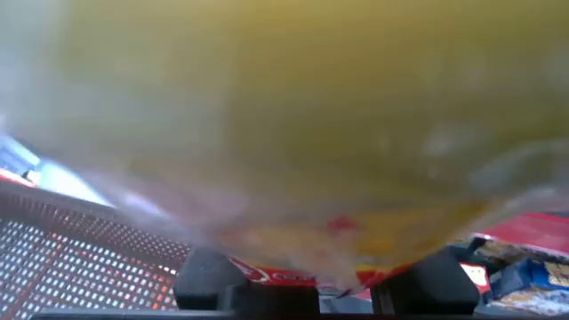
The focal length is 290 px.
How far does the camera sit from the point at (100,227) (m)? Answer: It's roughly 0.365 meters from the lens.
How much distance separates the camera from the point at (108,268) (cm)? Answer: I'd estimate 37.1 centimeters.
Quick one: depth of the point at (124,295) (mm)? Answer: The depth is 359 millimeters.
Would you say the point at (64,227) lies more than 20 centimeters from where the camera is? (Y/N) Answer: Y
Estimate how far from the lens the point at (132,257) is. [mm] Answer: It's about 374 millimeters away.
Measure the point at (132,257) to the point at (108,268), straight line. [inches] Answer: It comes to 1.2 inches.
